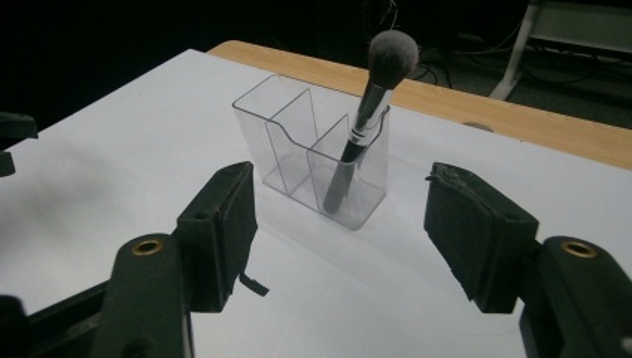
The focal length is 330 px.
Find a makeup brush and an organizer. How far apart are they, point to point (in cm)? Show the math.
Makeup brush: pixel (394, 51), depth ≈ 21.4 cm
Organizer: pixel (295, 115), depth ≈ 29.6 cm
Gap across the image ≈ 7.5 cm
Depth gap = 29.6 - 21.4 = 8.2 cm
Straight-line distance = √(gap across the image² + depth gap²) = √(7.5² + 8.2²) = 11.1 cm
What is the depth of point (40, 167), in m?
0.44
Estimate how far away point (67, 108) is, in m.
0.85
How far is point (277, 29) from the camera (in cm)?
146.0
